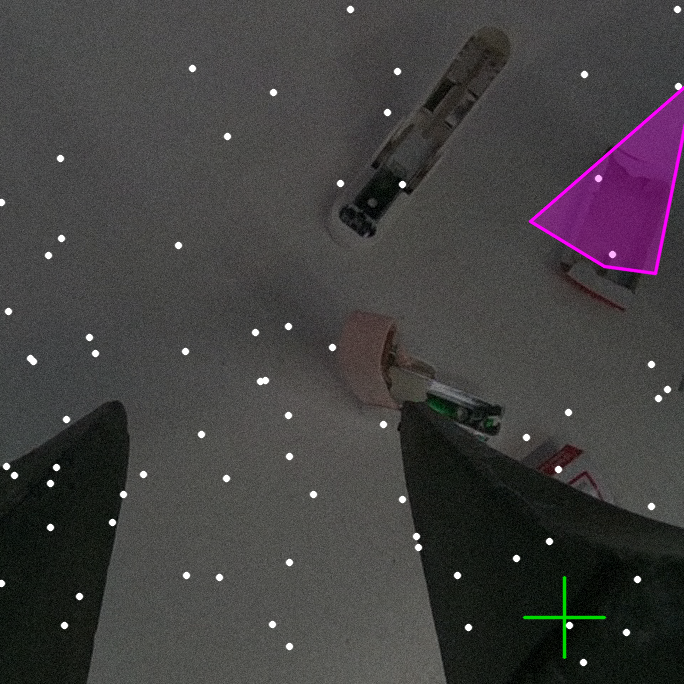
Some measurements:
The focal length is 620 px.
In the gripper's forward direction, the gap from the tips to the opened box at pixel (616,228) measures 16.1 centimetres.
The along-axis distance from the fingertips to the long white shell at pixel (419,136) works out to 17.1 centimetres.
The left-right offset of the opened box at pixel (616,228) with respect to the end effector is 17.7 centimetres right.
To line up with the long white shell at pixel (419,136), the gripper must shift right.
